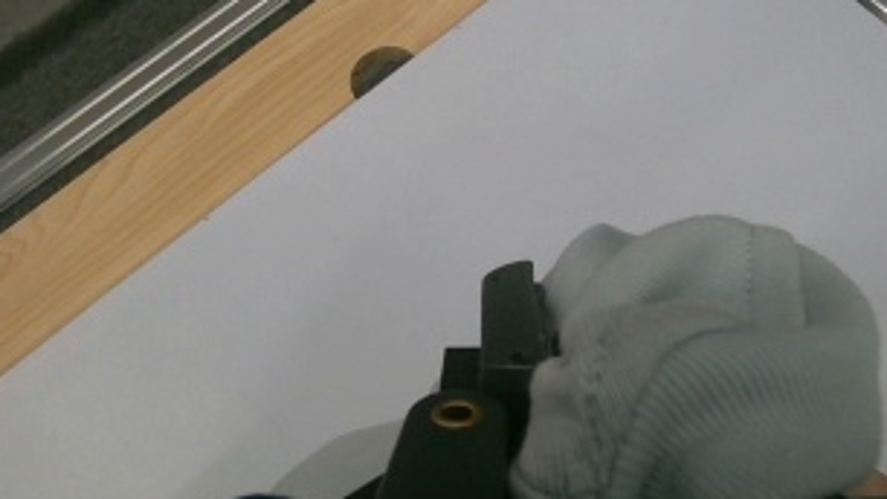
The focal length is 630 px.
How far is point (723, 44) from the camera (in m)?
0.387
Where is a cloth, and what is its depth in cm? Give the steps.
Pixel: (702, 427)
Opposite edges: (531, 422), (879, 422)
Span in the image = 879 - 531 = 348 px
Real span ≈ 3.9 cm
Distance from the camera = focal length · real span / span in the image = 630 · 3.9 / 348 = 7.1 cm
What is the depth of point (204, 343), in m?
0.352
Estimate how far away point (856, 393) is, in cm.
7.0
